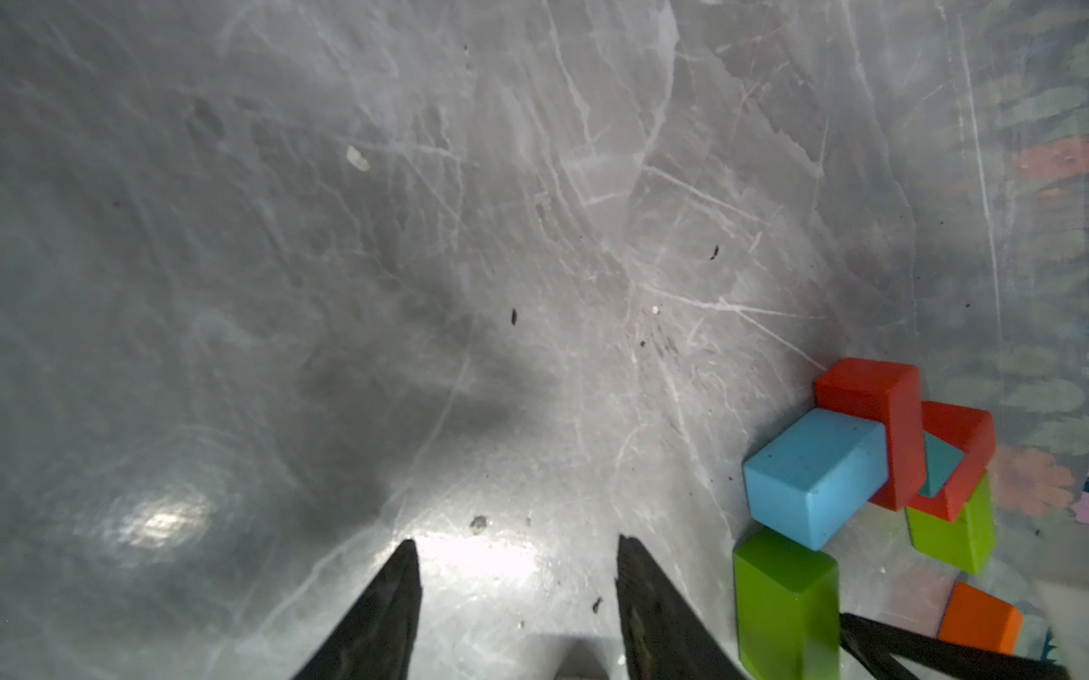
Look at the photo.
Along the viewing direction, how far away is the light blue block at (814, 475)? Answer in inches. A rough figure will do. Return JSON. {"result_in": 6}
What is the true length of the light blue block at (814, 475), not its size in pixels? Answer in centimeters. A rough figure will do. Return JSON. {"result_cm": 6}
